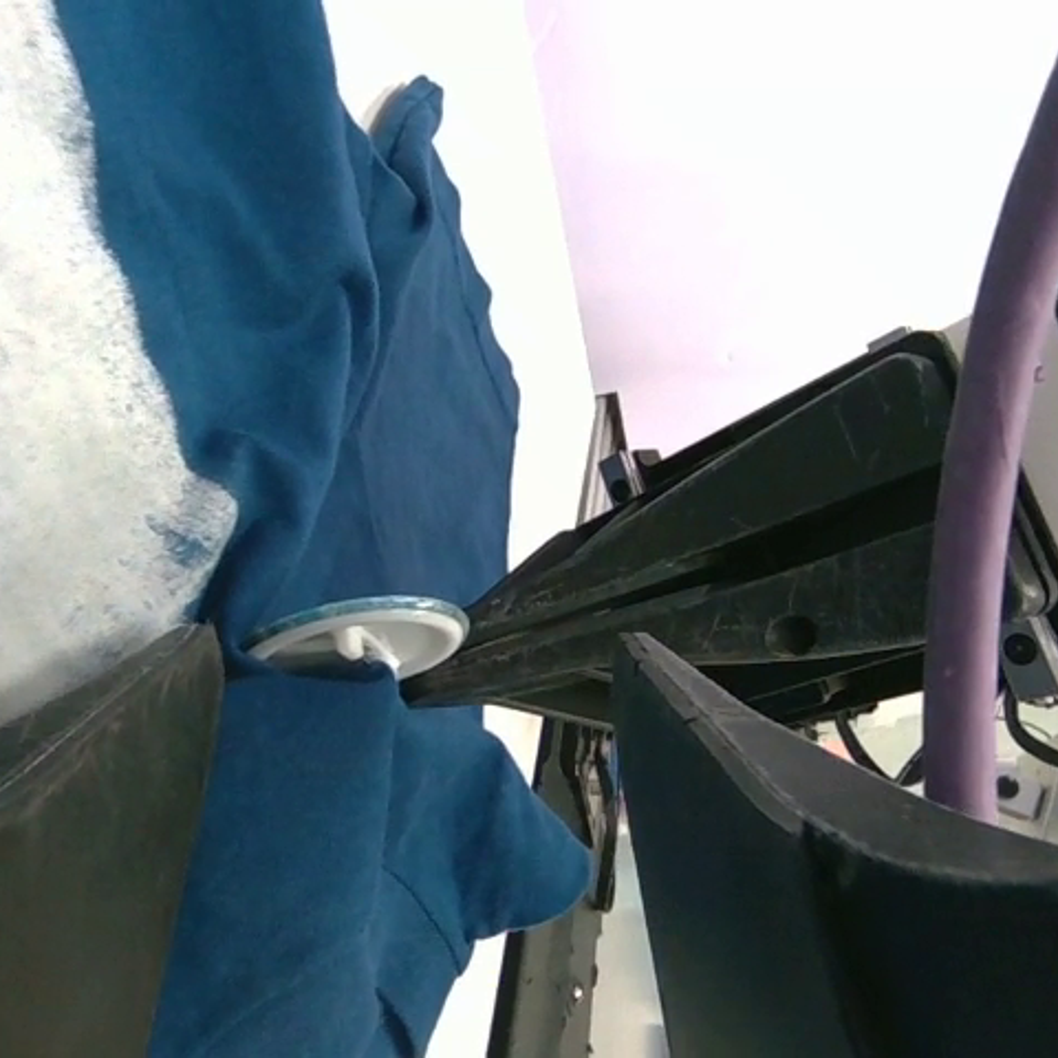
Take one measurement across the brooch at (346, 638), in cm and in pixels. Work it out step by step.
Real size ≈ 3.9 cm
Endpoints: (254, 638), (463, 638)
Size in pixels = 463 - 254 = 209 px
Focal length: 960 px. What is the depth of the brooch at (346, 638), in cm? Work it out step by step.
Depth = focal length × real size / size in pixels = 960 × 3.9 / 209 = 17.9 cm
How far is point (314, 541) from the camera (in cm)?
21.4
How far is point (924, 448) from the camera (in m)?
0.18
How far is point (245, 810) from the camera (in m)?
0.16
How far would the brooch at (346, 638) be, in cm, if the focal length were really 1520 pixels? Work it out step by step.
Depth = focal length × real size / size in pixels = 1520 × 3.9 / 209 = 28.4 cm
